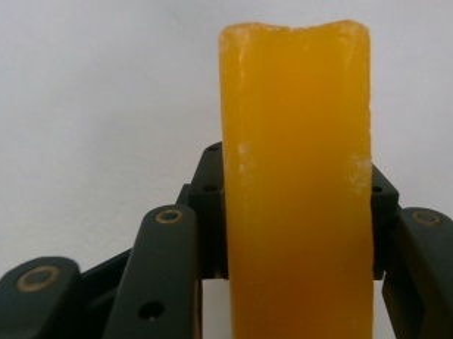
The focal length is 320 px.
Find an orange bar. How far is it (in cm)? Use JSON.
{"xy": [294, 71], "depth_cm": 6.9}
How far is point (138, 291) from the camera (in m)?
0.06
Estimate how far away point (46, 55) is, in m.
0.15
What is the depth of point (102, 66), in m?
0.15
